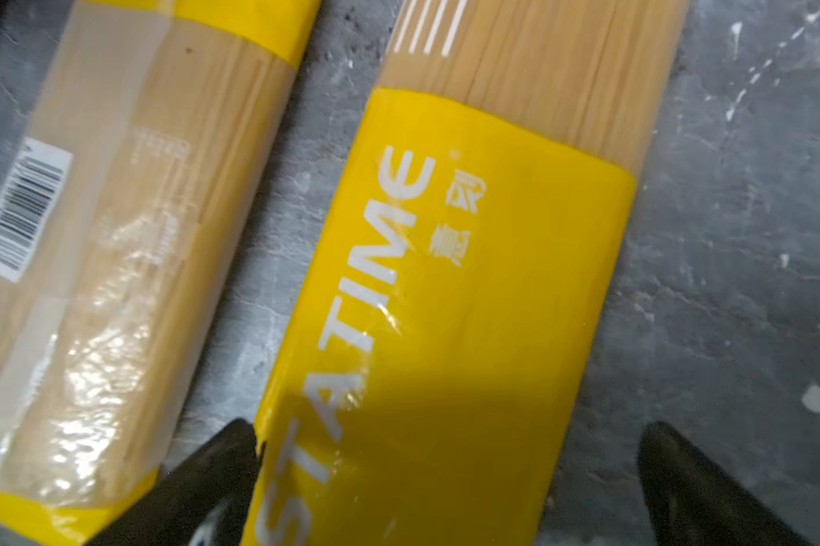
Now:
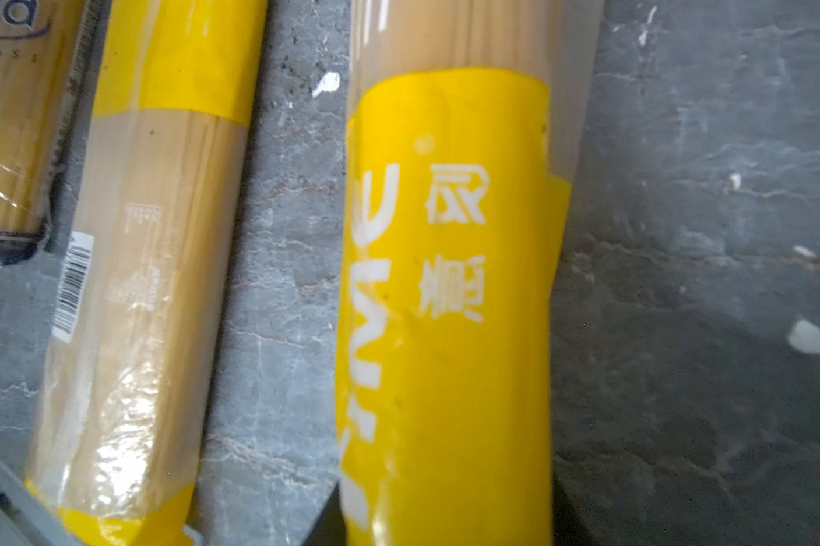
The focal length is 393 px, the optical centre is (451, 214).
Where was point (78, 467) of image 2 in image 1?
[24, 441]
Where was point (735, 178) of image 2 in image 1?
[784, 258]
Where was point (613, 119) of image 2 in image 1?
[693, 179]
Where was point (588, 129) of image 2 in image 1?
[669, 182]
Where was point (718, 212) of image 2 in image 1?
[766, 283]
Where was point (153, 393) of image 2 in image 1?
[145, 362]
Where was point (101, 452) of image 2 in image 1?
[64, 426]
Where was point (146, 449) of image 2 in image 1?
[126, 426]
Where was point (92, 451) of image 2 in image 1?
[49, 425]
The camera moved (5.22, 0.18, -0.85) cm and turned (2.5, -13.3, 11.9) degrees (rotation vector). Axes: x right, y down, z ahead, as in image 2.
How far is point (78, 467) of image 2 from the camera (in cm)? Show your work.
Same point in image 1: (24, 441)
Lens distortion: small, but non-square pixels can throw off triangulation
Estimated depth ≈ 13.2 cm
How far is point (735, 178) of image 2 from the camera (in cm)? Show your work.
Same point in image 1: (784, 258)
Lens distortion: small
Corrected for the turn = (784, 258) rotated by (-2.5, 13.3, -11.9) degrees = (989, 189)
Parallax in x = 989 − 735 = 254 px
Pixels from centre = 989 − 451 = 538 px
Depth = (focal length × move right − pixels from centre × move ahead) / parallax = (393 × 5.22 − 538 × (-0.85)) / 254 = (2051.46 − (-457.3)) / 254 = 2508.76 / 254 = 9.9 cm
